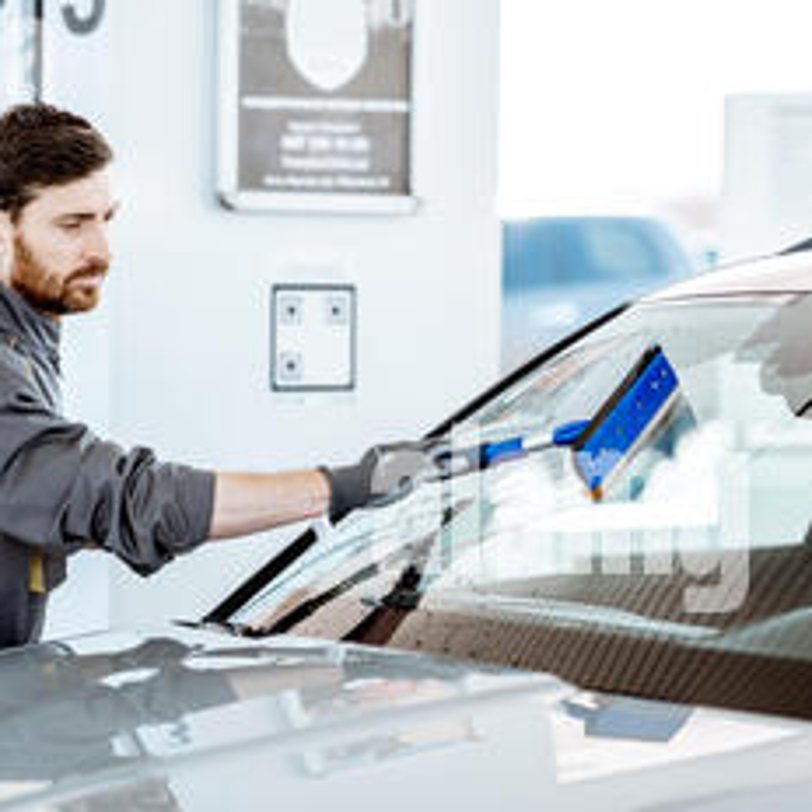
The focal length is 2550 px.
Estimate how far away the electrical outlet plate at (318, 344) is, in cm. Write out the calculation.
Endpoints: (313, 283), (313, 392)
True size ≈ 23.3 cm
Size in the image = 392 - 283 = 109 px
Distance = focal length · true size / size in the image = 2550 · 23.3 / 109 = 545.1 cm
